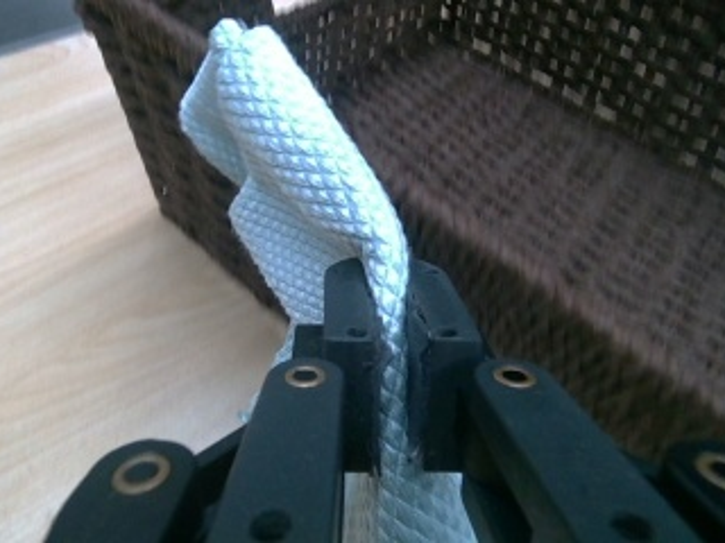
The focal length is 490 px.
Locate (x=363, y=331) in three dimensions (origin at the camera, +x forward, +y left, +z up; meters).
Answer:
(0.080, 0.000, -0.010)

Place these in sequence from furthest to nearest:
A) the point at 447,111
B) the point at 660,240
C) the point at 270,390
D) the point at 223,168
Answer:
the point at 447,111 > the point at 660,240 > the point at 223,168 > the point at 270,390

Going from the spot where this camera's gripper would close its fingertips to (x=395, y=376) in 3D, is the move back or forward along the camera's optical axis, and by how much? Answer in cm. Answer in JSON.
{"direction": "back", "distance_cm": 2.4}

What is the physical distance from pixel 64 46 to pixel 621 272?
1.257 ft

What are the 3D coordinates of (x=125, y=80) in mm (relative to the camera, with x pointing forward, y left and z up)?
(200, 100, 81)

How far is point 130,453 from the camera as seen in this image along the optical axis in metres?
0.060

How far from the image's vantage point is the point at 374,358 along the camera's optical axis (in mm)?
81

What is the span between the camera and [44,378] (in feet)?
0.637

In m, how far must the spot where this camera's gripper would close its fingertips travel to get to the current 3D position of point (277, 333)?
0.117

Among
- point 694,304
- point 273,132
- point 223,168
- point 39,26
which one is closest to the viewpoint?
point 273,132

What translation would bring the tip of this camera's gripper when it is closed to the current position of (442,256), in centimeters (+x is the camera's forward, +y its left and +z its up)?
(2.5, -2.0, 1.2)

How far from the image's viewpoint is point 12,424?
0.182 metres

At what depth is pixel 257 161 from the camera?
11.4 centimetres

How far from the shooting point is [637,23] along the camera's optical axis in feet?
0.980

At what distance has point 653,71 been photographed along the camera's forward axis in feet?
0.999

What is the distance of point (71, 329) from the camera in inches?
8.21

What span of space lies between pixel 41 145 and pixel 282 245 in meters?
0.228

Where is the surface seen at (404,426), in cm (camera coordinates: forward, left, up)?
(8.8, -0.7, -2.8)

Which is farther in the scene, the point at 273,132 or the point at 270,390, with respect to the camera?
the point at 273,132

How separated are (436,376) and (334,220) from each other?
0.130 feet

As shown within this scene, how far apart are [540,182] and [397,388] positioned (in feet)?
0.749

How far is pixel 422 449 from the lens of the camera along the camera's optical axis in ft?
0.274

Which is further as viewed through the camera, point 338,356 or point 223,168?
point 223,168

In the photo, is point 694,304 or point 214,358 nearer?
point 214,358

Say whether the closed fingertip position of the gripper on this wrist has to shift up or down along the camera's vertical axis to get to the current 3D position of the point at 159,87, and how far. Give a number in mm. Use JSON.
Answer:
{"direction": "up", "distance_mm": 79}

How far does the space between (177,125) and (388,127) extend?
14.0cm

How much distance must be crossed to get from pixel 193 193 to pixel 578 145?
0.231 meters
